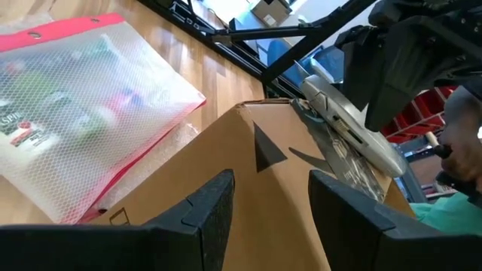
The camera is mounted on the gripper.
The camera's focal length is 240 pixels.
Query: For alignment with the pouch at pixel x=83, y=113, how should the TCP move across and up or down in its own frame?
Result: left: 21.7 cm, down: 2.1 cm
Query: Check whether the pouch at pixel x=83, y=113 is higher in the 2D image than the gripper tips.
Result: yes
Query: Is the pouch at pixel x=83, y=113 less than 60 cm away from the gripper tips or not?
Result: yes
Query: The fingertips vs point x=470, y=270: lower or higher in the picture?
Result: higher
